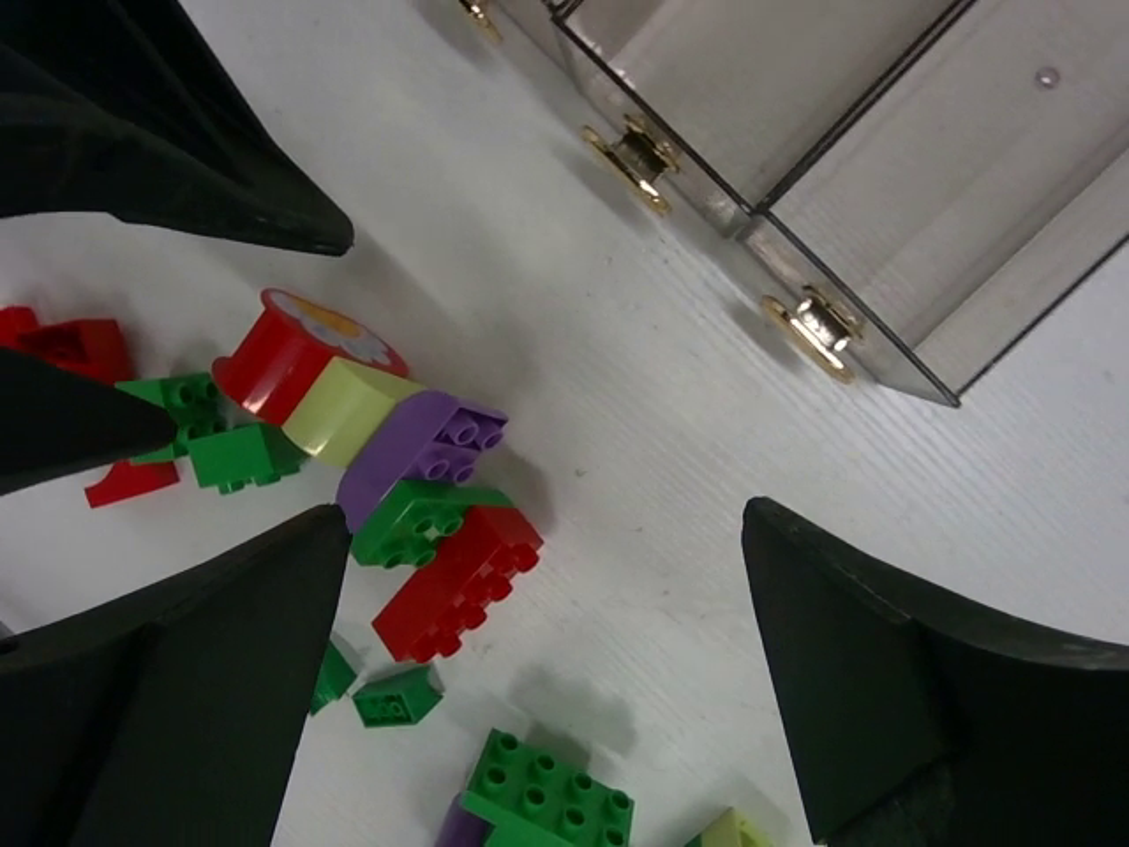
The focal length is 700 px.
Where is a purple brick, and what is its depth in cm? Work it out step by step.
Location: (433, 440)
Edge pixels: (338, 484), (497, 411)
Apparent size = sqrt((497 - 338)^2 + (484 - 411)^2) = 175 px
Physical size ≈ 5.9 cm
Distance from the camera = focal length * physical size / apparent size = 700 * 5.9 / 175 = 23.6 cm
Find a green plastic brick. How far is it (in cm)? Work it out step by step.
Location: (417, 516)
Edge pixels: (359, 560), (465, 487)
Apparent size = sqrt((465 - 359)^2 + (560 - 487)^2) = 129 px
Physical size ≈ 4.4 cm
Distance from the camera = focal length * physical size / apparent size = 700 * 4.4 / 129 = 23.9 cm
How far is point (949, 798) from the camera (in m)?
0.070
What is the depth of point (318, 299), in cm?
27.8
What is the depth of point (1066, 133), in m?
0.238
